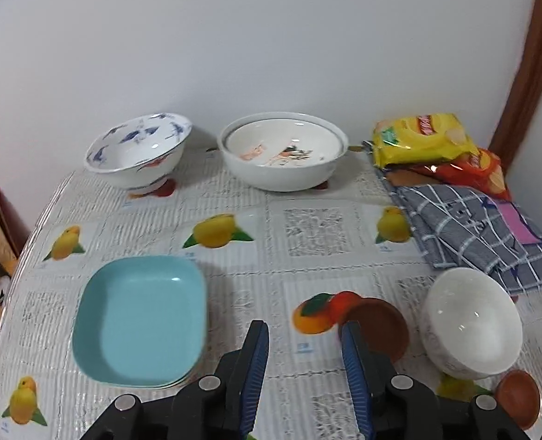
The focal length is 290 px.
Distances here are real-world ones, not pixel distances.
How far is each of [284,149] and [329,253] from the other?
0.23 m

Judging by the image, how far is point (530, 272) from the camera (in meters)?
0.28

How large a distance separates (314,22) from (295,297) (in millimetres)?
433

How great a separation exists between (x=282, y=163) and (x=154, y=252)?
0.24 m

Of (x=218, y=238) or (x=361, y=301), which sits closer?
(x=361, y=301)

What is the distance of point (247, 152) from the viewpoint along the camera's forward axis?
474 mm

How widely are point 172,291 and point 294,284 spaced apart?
0.13m

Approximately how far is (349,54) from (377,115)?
0.14 m

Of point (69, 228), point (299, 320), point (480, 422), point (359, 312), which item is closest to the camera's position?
point (480, 422)

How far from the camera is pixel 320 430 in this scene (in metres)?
0.19

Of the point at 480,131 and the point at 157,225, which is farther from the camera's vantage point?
the point at 480,131

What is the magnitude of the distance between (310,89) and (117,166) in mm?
363

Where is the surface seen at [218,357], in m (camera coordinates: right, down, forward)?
(-0.053, 0.129, 0.249)

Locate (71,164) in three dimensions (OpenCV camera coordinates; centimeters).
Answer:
(-43.5, -13.5, 50.3)

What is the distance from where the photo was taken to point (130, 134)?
0.46m

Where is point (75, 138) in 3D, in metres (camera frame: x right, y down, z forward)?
(-0.407, -0.181, 0.473)

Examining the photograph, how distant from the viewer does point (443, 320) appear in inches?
10.19

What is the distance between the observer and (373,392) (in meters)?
0.06

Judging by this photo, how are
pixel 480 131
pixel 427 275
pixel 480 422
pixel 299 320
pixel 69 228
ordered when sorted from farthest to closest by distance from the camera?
pixel 480 131, pixel 69 228, pixel 427 275, pixel 299 320, pixel 480 422

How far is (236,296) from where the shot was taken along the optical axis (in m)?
0.30

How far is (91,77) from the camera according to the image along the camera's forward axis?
0.41 metres

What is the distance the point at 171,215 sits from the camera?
0.39 meters

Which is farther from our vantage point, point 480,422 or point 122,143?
point 122,143
